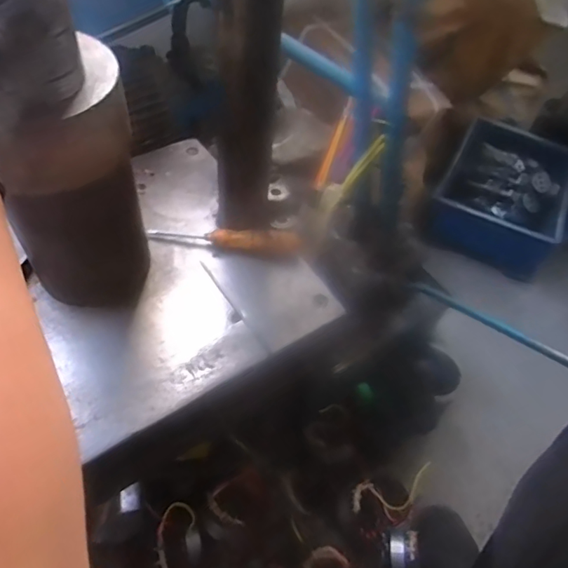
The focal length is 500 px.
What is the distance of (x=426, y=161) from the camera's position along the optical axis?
45.64 inches

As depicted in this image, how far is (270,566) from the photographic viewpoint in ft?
2.327

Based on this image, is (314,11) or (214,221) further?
(314,11)

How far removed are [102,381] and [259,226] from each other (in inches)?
10.22

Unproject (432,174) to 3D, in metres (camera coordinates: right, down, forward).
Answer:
(0.355, -0.261, 1.185)

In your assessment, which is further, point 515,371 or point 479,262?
point 479,262

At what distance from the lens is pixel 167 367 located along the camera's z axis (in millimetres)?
533

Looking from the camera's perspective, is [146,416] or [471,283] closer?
[146,416]

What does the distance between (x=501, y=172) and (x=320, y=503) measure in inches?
36.52

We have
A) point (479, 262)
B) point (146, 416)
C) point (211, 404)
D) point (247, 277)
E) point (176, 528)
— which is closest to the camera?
point (146, 416)

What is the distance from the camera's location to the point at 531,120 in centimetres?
135.2

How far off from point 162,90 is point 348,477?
0.745 m

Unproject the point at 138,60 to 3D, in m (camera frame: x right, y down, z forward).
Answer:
(-0.248, -0.381, 0.844)

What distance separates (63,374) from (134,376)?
0.241 feet

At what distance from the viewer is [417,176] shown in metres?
1.168

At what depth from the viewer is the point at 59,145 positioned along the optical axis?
39.9 cm

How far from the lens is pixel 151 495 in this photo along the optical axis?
2.501ft

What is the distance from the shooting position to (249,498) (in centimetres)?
77.7

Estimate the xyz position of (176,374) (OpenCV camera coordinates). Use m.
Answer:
(-0.115, 0.097, 0.531)

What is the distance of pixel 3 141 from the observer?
1.059ft

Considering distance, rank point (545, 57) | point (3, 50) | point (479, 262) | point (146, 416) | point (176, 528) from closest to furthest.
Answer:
point (3, 50)
point (146, 416)
point (176, 528)
point (479, 262)
point (545, 57)

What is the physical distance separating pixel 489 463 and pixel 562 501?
1.577ft
